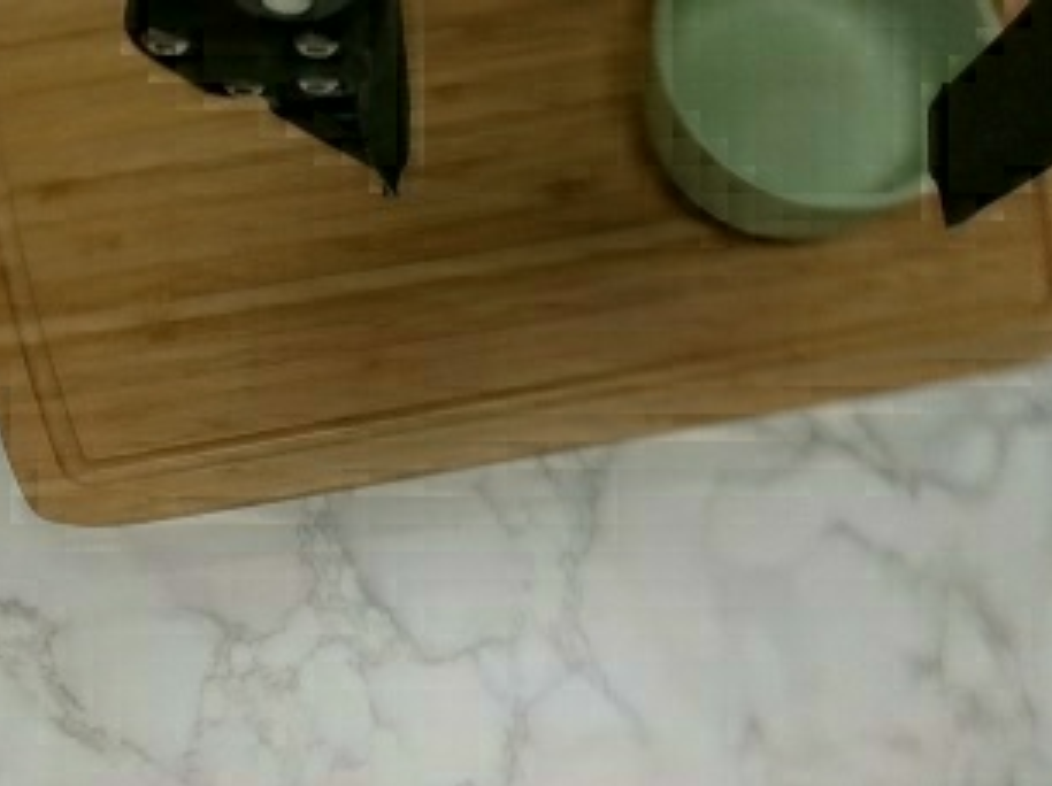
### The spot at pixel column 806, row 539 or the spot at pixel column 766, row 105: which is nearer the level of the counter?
the spot at pixel column 806, row 539

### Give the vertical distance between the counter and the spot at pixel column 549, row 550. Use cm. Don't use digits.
zero centimetres

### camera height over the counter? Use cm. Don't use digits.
forty centimetres

